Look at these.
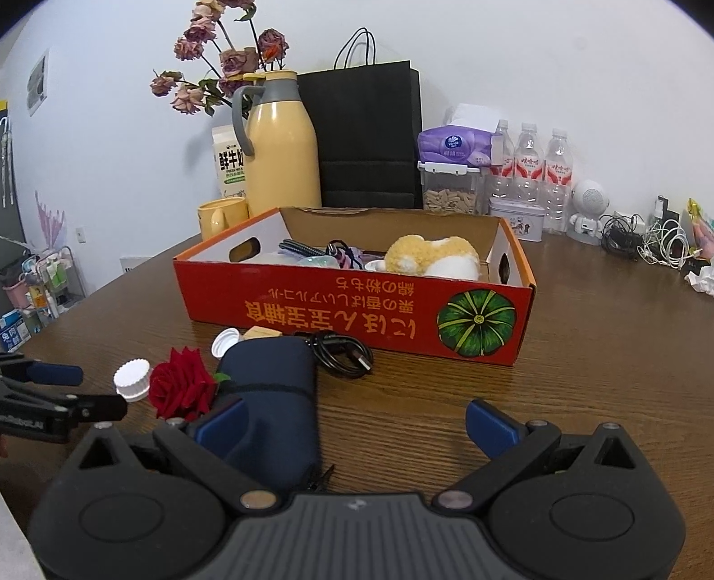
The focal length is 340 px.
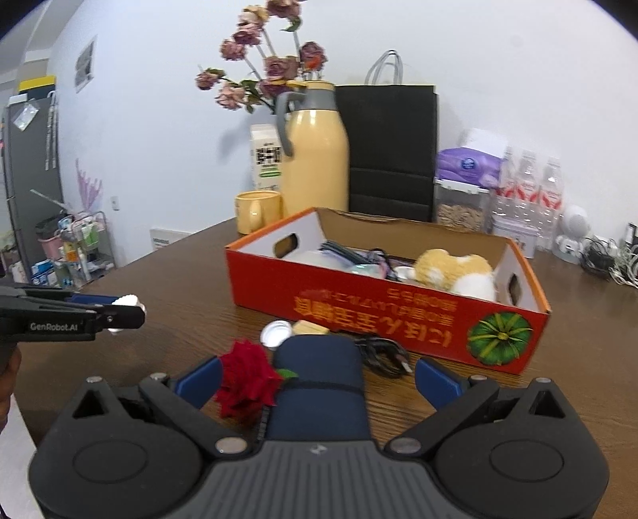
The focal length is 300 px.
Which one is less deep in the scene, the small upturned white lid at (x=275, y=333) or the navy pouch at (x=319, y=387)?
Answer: navy pouch
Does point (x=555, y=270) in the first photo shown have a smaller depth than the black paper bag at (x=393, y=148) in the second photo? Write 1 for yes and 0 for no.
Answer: 1
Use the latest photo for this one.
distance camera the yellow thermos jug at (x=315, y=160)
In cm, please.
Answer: 52.2
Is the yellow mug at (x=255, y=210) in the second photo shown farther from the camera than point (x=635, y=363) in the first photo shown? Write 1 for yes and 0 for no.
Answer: 1
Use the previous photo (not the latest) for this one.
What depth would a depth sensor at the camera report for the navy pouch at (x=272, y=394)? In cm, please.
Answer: 19.0
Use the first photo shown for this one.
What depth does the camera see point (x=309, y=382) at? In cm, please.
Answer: 21.2
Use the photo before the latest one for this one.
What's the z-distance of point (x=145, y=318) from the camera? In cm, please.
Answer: 35.1
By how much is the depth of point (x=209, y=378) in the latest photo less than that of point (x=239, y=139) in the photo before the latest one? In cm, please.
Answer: 38.5
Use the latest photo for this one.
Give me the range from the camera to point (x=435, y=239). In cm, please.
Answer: 42.6
